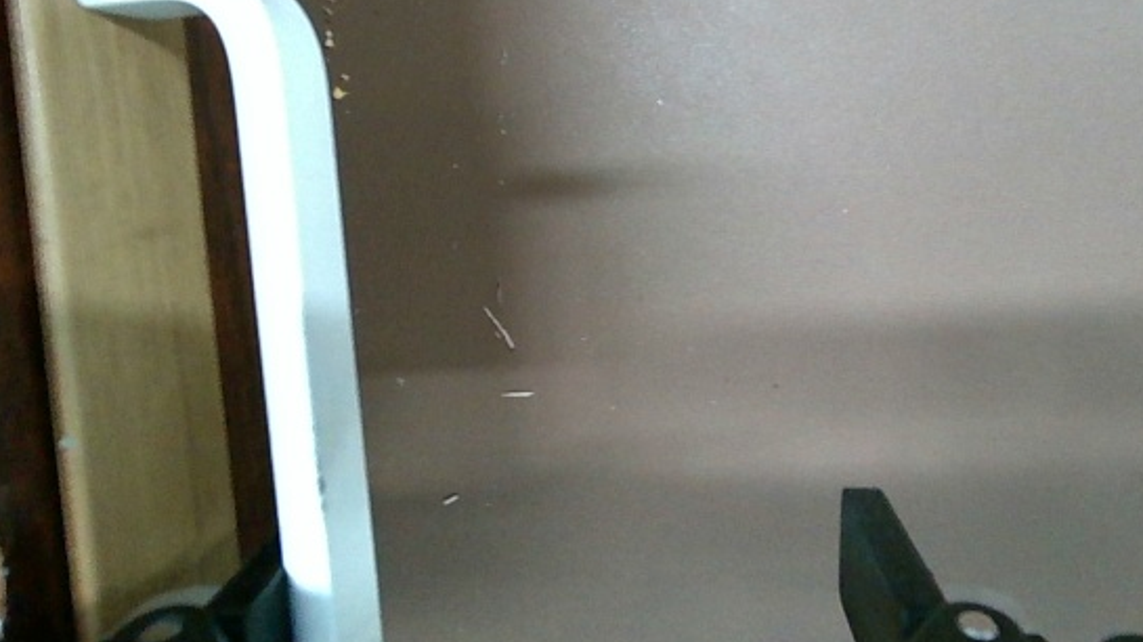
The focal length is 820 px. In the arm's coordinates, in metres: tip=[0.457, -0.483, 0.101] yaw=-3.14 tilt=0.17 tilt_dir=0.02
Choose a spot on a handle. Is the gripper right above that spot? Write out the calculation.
Handle: at (286, 143)
Going straight down, the gripper lands at: (681, 355)
Offset right in the picture ≈ -0.031 m
Offset up in the picture ≈ 0.076 m
Picture right, in the arm's axes = (cos(yaw), sin(yaw)) = (cos(-3.14), sin(-3.14)) = (-1.000, -0.002)
Picture up, in the arm's axes = (-sin(yaw), cos(yaw)) = (0.002, -1.000)
Move = offset right × picture right + offset up × picture up = -0.031 × (-1.000, -0.002) + 0.076 × (0.002, -1.000) = (0.031, -0.076) m
Target = tip + move = (0.457, -0.483) + (0.031, -0.076) = (0.488, -0.559) m
Distance to move = √(0.031² + (-0.076)²) = 0.082 m
Lined up (within 0.02 m)? 0.082 ≥ 0.02, so no
